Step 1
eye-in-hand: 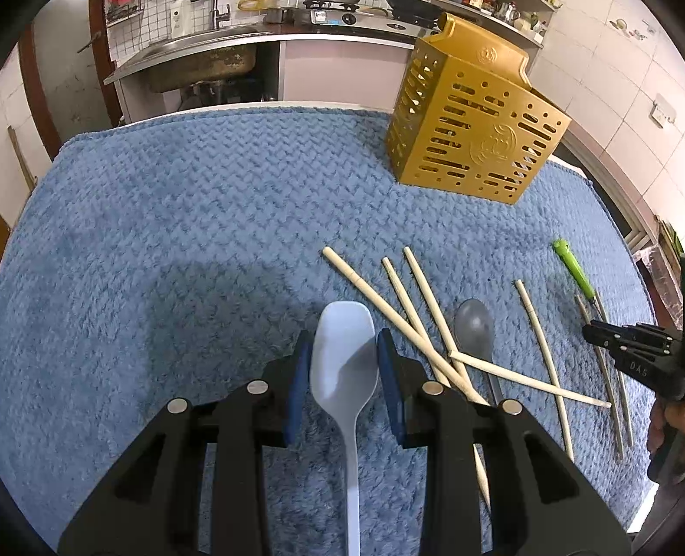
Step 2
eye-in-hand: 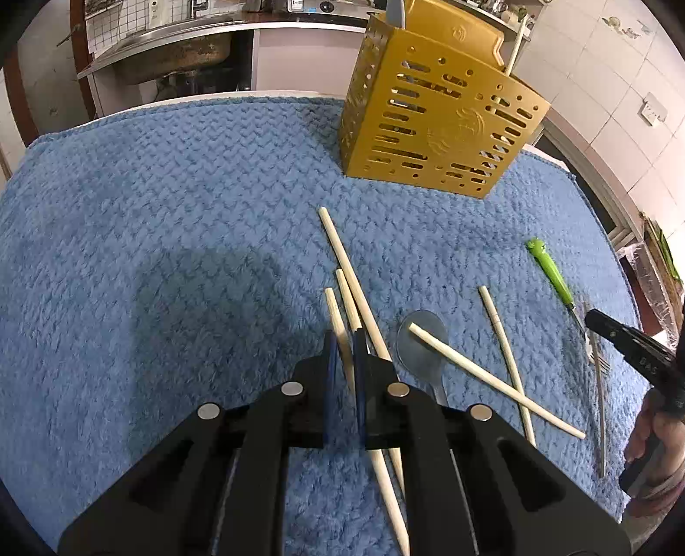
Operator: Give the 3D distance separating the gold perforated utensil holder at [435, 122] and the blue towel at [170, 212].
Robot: 20.6 centimetres
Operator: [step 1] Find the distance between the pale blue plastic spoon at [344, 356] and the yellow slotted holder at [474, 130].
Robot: 20.2 centimetres
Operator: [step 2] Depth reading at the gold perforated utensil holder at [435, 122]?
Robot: 16.6 centimetres
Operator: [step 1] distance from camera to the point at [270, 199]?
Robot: 20.2 centimetres
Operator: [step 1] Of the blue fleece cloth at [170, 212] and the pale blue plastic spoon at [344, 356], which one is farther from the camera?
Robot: The blue fleece cloth
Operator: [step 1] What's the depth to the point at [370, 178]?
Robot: 23.2 centimetres
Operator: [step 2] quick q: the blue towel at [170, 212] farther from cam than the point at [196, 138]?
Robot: Nope
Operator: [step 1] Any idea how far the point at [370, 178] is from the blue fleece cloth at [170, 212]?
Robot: 17.8 centimetres
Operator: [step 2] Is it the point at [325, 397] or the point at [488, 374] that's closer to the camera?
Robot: The point at [325, 397]
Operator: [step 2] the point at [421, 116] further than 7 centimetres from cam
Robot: Yep
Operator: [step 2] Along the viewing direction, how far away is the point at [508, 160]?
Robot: 19.8 centimetres
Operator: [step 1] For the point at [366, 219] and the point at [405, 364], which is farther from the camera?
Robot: The point at [366, 219]
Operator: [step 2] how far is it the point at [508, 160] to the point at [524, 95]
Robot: 7.3 centimetres
